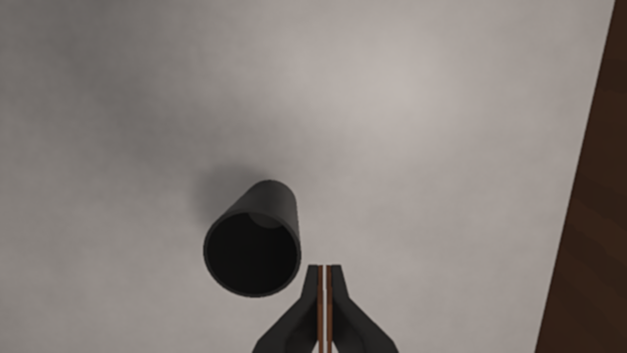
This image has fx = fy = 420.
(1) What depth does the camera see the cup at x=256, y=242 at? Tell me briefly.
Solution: It's roughly 374 millimeters from the lens.
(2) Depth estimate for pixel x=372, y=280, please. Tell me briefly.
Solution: 418 millimeters.
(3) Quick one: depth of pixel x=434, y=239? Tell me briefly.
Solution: Pixel x=434, y=239 sits about 403 millimeters away.
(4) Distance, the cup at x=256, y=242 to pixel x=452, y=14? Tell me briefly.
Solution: 252 millimeters or so.
